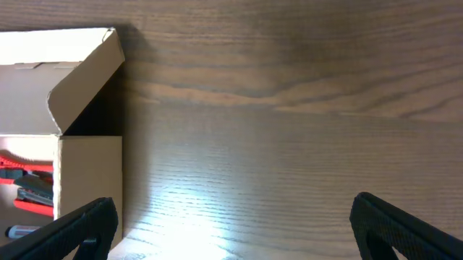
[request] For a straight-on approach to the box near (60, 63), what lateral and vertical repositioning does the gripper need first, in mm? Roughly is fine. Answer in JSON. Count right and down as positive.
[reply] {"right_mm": -219, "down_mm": -23}
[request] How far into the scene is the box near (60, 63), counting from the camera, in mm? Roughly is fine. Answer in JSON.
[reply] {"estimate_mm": 300}
